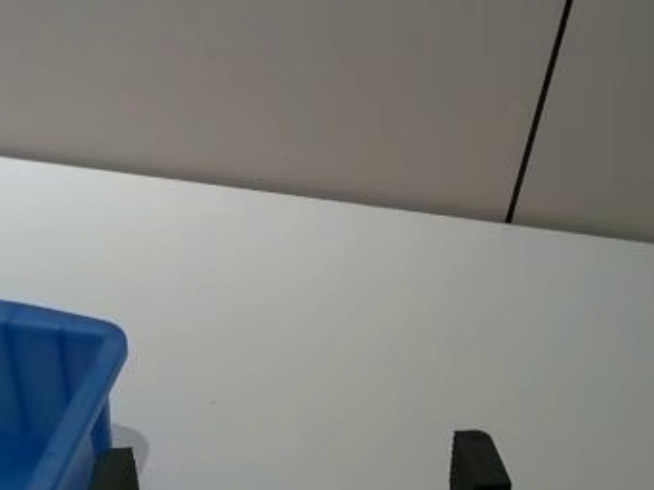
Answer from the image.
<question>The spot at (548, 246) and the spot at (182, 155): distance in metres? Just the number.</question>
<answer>0.264</answer>
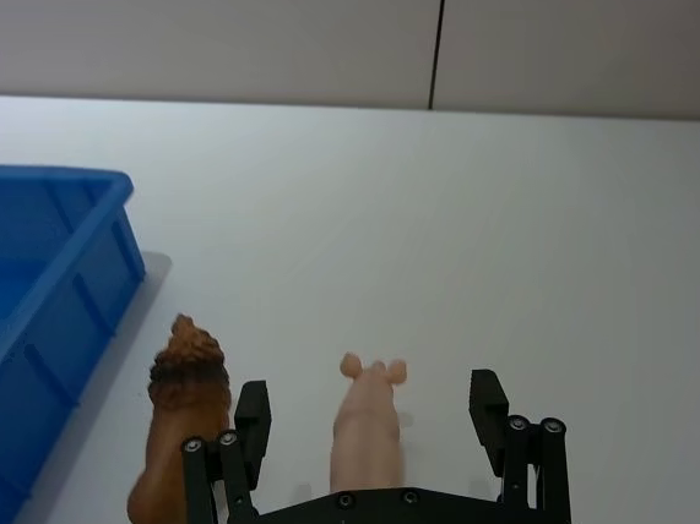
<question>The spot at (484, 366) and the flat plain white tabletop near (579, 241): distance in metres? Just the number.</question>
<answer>0.147</answer>
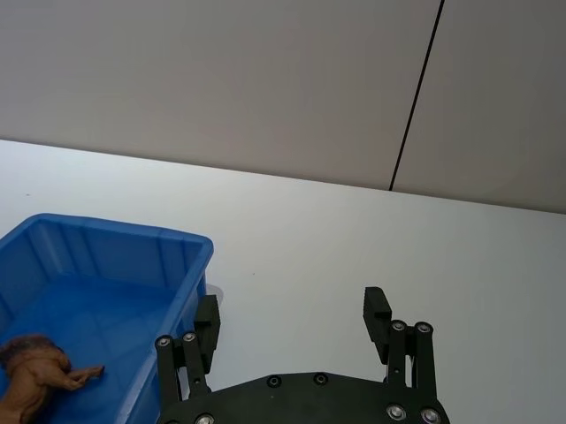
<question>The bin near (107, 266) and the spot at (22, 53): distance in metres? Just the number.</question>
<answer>0.379</answer>
